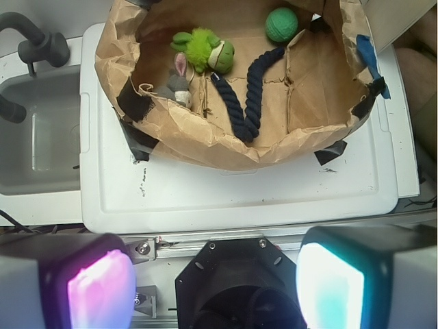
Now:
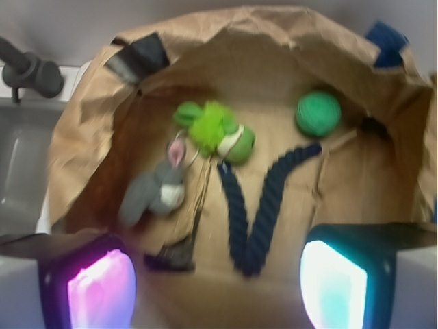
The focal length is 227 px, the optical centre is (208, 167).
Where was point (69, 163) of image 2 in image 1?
[118, 61]
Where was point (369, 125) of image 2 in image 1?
[315, 27]
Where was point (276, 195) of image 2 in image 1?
[257, 87]
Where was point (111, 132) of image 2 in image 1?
[138, 43]
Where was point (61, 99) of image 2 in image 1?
[70, 64]
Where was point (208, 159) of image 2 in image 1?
[203, 75]
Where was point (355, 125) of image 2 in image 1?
[306, 28]
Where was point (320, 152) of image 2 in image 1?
[284, 53]
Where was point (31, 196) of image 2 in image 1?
[58, 157]
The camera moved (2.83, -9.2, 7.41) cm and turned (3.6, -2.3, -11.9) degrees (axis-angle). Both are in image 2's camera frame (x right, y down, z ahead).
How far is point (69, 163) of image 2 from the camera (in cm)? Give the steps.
In image 1: (118, 61)
Lens distortion: small
Corrected for the turn = (118, 61) rotated by (-3.6, 2.3, 11.9) degrees = (152, 65)
Shift in y = 65 - 163 = -98 px
Pixels from centre = 65 - 167 = -102 px
Depth = (focal length × move down - pixels from centre × move ahead) / shift = (227 × (-9.2) - (-102) × 7.41) / (-98) = (-2088.4 - (-755.82)) / (-98) = -1332.58 / (-98) = 13.6 cm
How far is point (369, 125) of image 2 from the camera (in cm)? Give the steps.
In image 1: (315, 27)
Lens distortion: too large to triangulate
Depth ≈ 21.4 cm
